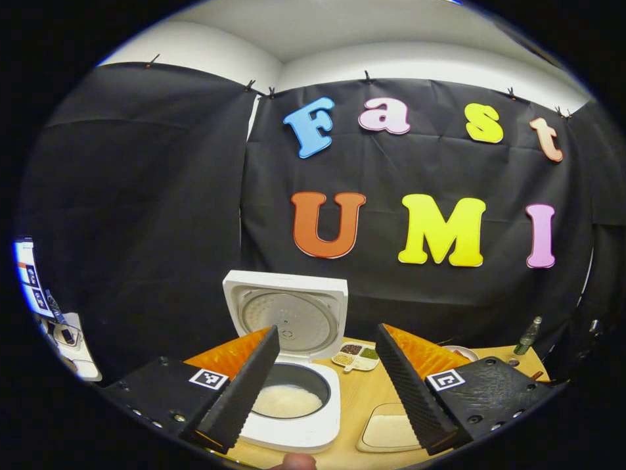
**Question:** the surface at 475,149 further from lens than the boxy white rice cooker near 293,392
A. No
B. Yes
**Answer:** B

